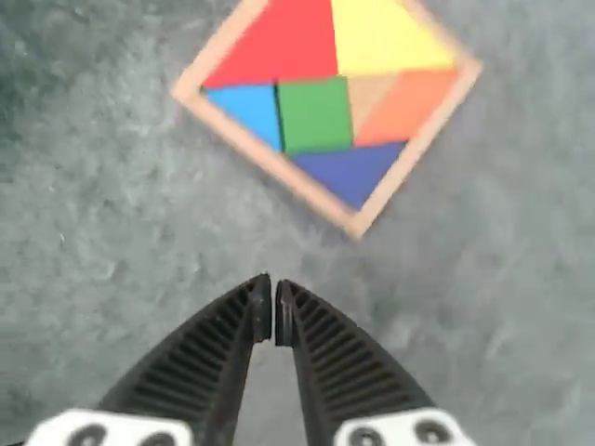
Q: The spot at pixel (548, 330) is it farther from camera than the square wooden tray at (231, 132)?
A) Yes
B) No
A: A
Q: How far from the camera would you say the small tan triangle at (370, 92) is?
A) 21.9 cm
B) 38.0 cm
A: A
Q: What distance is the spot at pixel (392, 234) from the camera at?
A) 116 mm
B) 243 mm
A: B
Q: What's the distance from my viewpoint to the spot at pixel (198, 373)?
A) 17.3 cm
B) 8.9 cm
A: B
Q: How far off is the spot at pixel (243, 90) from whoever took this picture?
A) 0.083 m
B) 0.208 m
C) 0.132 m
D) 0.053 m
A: B
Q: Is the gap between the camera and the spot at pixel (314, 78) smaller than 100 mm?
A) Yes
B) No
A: B
